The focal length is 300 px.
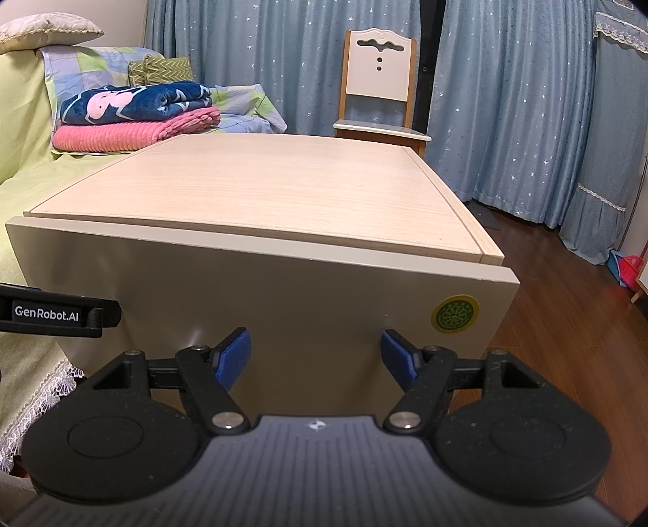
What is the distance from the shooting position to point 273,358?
0.165 meters

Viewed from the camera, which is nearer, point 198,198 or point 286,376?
point 286,376

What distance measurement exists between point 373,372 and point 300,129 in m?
1.552

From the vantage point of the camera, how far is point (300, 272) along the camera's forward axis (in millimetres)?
137

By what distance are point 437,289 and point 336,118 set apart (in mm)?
1554

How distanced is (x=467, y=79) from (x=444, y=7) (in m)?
0.438

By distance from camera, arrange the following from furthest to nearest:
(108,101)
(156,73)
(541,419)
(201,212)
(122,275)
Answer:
(156,73), (108,101), (201,212), (122,275), (541,419)

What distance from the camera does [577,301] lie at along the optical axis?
902 mm

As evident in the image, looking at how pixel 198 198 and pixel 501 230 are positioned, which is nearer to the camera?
pixel 198 198

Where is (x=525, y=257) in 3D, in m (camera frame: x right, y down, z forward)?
(0.929, 0.006, 1.170)

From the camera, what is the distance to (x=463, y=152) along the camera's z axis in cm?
142.3

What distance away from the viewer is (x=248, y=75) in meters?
1.431

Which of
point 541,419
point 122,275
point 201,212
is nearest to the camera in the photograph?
point 541,419

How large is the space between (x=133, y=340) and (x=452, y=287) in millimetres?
197

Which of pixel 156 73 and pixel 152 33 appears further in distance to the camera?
pixel 152 33

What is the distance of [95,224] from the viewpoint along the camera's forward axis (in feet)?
0.502

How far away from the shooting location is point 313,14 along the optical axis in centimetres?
124.1

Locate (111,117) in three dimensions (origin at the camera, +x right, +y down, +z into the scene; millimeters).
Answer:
(-633, -422, 719)

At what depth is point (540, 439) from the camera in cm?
4.1

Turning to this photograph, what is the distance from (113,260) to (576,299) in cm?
139.2

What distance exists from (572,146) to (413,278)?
75.06 inches

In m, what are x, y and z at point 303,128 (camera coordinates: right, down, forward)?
(-0.076, -0.667, 1.530)

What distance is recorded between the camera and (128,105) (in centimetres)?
69.9
